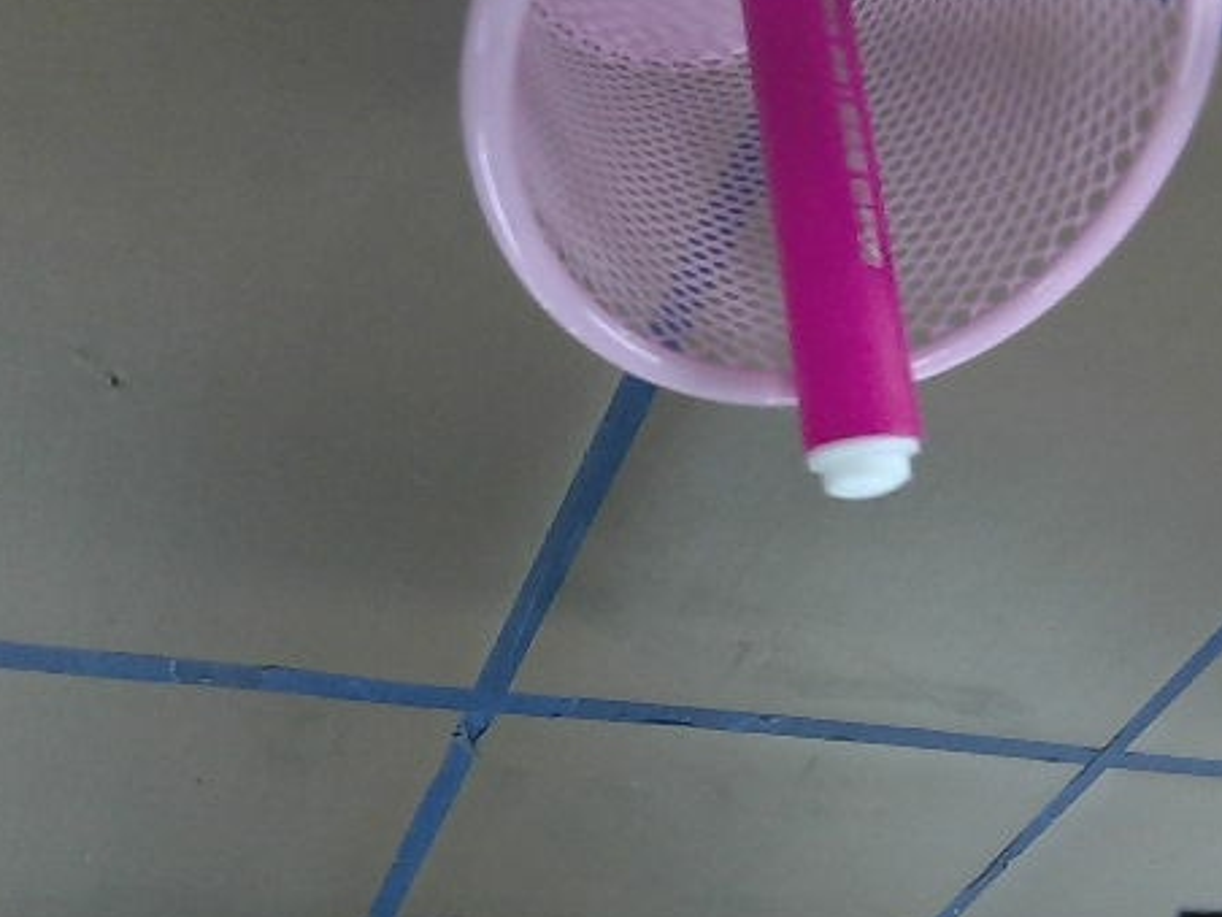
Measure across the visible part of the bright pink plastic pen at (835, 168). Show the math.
Real size ≈ 1.3 cm
Opposite edges: (769, 178), (876, 163)
Apparent size = √((876 − 769)² + (178 − 163)²) = 108 px
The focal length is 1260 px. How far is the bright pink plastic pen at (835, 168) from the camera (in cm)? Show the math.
Distance = focal length × real size / apparent size = 1260 × 1.3 / 108 = 15.2 cm
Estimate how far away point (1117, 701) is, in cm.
44.9
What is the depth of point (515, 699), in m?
0.372
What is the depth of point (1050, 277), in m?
0.178
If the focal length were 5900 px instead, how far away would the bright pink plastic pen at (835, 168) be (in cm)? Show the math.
Distance = focal length × real size / apparent size = 5900 × 1.3 / 108 = 71.0 cm
